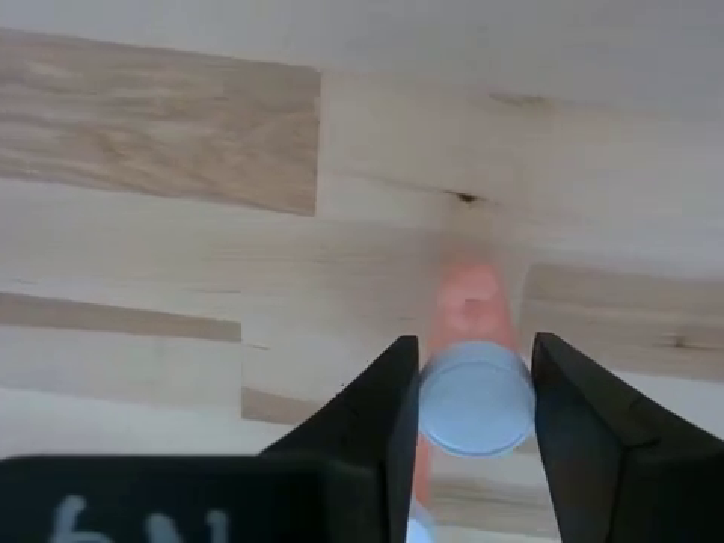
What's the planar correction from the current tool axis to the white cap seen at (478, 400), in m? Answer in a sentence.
Along its own axes, the gripper should go toward the white cap seen at (478, 400) by 0.001 m to the right and 0.001 m down.
